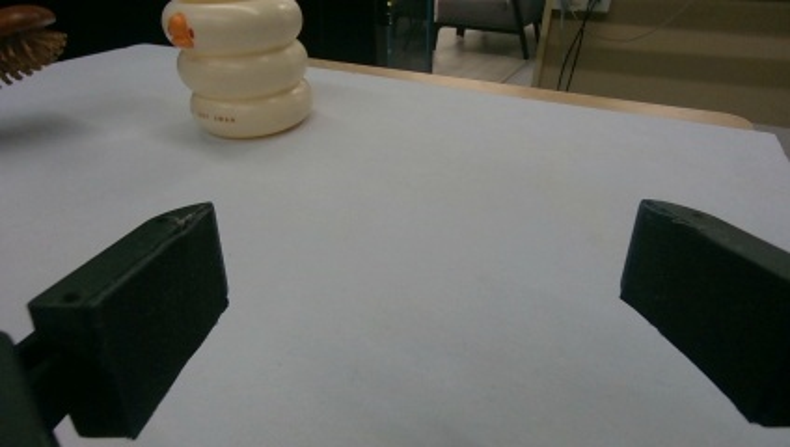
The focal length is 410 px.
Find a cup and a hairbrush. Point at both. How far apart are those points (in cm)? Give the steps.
Cup: at (243, 64), depth ≈ 29.8 cm
Hairbrush: at (27, 38), depth ≈ 30.9 cm
Offset across the image ≈ 17.1 cm
Depth offset = 30.9 − 29.8 = 1.1 cm
Distance = √(offset across the image² + depth offset²) = √(17.1² + 1.1²) = 17.1 cm
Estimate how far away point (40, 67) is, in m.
0.32
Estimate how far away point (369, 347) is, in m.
0.16
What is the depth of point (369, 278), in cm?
19.6
